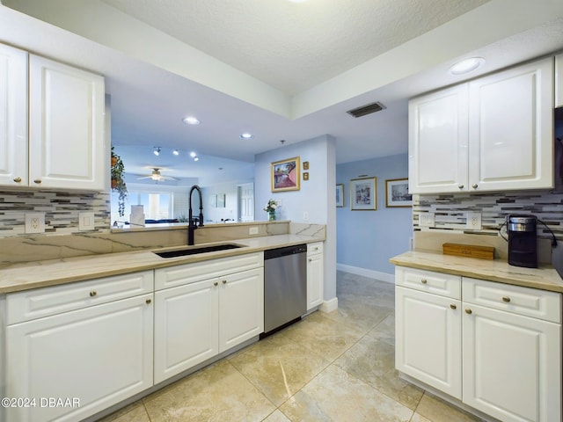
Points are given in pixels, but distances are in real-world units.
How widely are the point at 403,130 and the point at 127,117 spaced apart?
3002 mm

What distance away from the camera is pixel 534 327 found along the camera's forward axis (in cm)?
116

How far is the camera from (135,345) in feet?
4.65

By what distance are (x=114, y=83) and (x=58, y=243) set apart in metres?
1.23

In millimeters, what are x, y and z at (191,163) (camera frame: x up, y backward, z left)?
(1263, -5965, 2375)

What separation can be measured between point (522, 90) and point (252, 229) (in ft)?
8.36

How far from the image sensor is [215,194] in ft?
26.1

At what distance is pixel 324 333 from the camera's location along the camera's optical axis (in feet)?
7.61

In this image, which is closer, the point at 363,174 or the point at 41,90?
the point at 41,90

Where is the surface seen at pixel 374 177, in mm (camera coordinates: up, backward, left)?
(622, -4160, -1705)

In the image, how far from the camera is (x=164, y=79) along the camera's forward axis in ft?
5.25

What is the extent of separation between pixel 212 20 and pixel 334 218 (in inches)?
90.2

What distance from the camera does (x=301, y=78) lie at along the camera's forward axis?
79.4 inches

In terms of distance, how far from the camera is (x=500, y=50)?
1.31 meters

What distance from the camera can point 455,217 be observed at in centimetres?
189

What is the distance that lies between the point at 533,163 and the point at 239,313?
232 centimetres

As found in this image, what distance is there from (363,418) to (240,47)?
2.56m

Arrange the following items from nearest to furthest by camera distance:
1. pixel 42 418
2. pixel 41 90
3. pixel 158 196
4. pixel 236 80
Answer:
pixel 42 418
pixel 41 90
pixel 236 80
pixel 158 196

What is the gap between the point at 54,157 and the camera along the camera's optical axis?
1408mm

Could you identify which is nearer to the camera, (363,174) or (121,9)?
(121,9)

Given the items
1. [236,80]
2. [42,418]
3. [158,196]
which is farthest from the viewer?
[158,196]

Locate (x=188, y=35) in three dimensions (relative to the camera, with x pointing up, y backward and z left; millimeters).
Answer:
(1172, -1513, 620)
